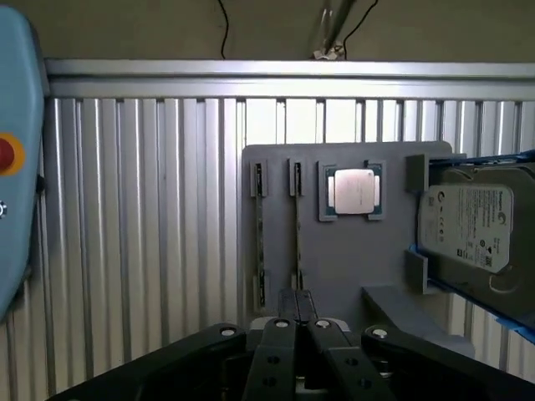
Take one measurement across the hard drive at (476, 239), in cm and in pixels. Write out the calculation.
Physical size ≈ 10.1 cm
Edges: (476, 164), (476, 302)
Apparent size = 302 - 164 = 138 px
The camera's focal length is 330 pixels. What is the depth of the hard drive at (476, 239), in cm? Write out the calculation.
Distance = focal length · physical size / apparent size = 330 · 10.1 / 138 = 24.2 cm
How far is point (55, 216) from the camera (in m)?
0.330
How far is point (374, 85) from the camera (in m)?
0.328
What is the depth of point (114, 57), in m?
1.167
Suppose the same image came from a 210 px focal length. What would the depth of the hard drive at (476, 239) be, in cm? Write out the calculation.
Distance = focal length · physical size / apparent size = 210 · 10.1 / 138 = 15.4 cm
